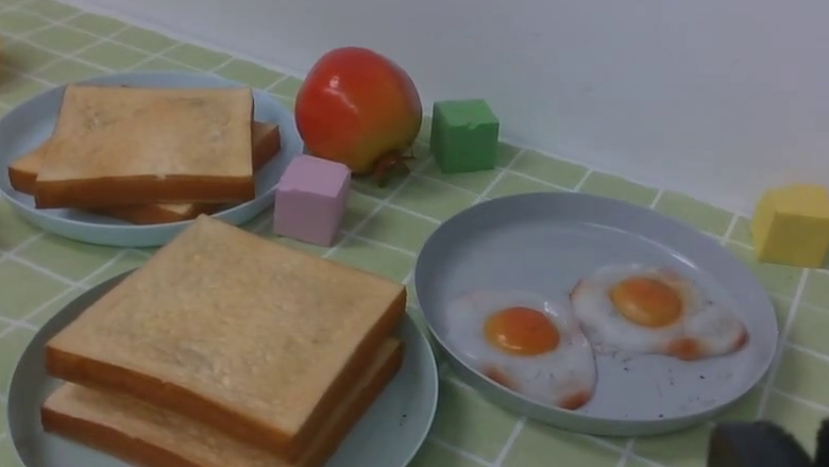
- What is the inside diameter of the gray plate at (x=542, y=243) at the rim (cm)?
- 17.3 centimeters.
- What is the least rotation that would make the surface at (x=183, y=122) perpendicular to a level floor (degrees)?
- 89 degrees.
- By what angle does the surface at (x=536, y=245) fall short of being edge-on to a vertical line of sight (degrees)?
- 87 degrees.
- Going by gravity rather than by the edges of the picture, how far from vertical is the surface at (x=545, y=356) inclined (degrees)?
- 84 degrees.
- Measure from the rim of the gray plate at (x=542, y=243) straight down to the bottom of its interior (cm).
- 1.5 centimeters.
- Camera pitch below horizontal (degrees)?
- 35 degrees.
